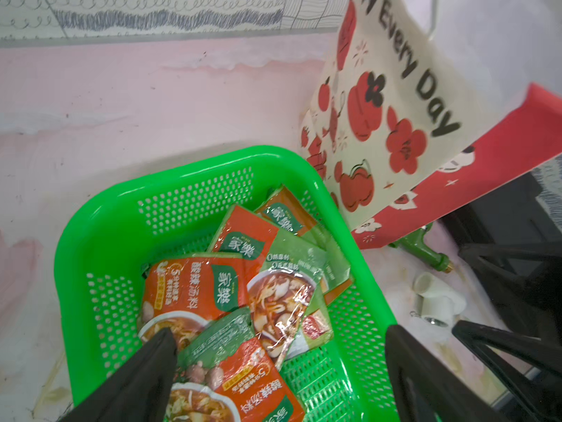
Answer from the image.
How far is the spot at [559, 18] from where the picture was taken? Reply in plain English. Looking through the camera, the spot at [559, 18] is about 19.0 cm away.
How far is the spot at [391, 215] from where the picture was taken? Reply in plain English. Looking through the camera, the spot at [391, 215] is about 29.1 cm away.
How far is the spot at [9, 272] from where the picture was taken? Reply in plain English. Looking through the camera, the spot at [9, 272] is about 26.6 cm away.
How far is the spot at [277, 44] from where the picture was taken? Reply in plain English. Looking through the camera, the spot at [277, 44] is about 49.9 cm away.
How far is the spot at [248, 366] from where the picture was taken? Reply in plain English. Looking through the camera, the spot at [248, 366] is about 22.9 cm away.
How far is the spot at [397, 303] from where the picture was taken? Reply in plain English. Looking through the camera, the spot at [397, 303] is about 35.3 cm away.
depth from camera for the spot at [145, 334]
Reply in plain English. From the viewpoint of this photo, the spot at [145, 334] is 24.1 cm away.
